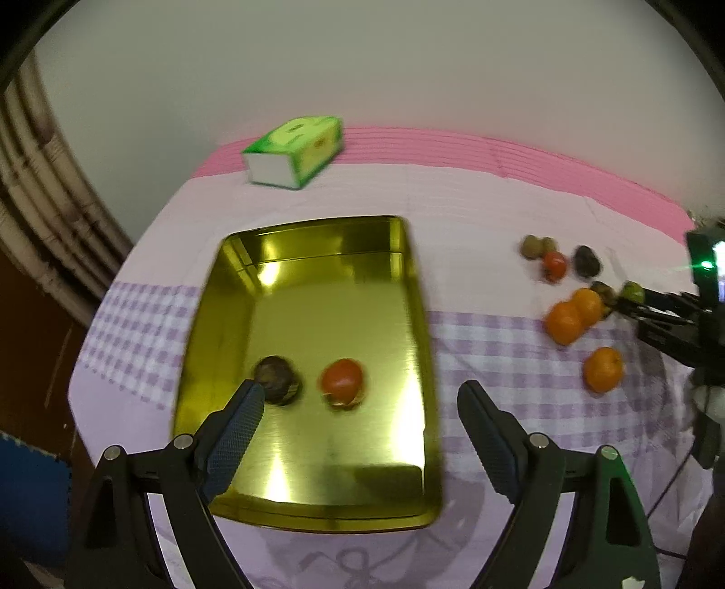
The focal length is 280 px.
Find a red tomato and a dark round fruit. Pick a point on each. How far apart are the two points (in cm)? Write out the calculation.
Red tomato: at (555, 263), depth: about 22.7 cm
Dark round fruit: at (275, 375), depth: about 19.2 cm
Difference across the image: about 27.1 cm
Depth difference = 22.7 - 19.2 = 3.5 cm
Distance = sqrt(difference across the image^2 + depth difference^2) = sqrt(27.1^2 + 3.5^2) = 27.3 cm
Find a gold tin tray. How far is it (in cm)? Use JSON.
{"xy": [313, 293], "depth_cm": 25.4}
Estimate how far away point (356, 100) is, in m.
0.410
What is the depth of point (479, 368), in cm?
20.4
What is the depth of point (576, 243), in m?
0.269
